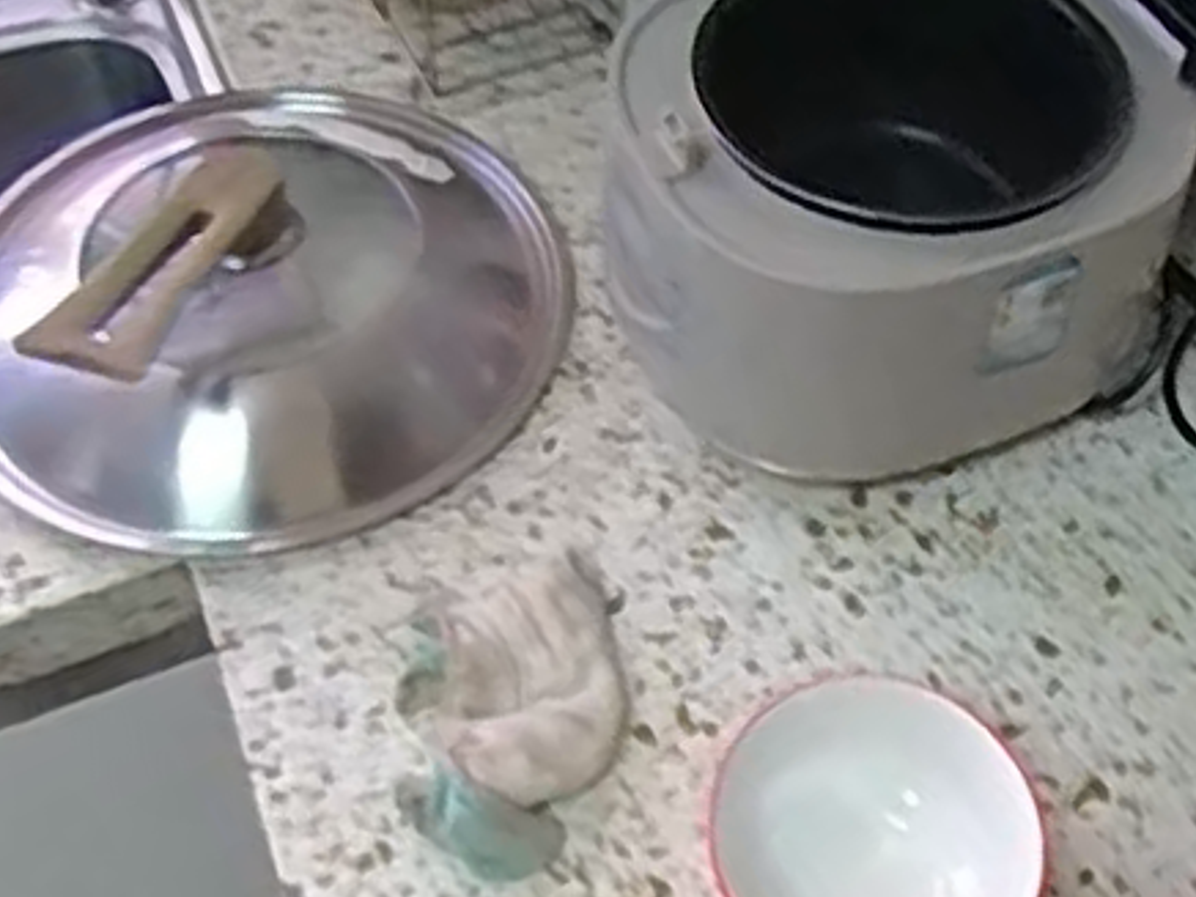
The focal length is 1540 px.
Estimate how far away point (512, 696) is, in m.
0.651
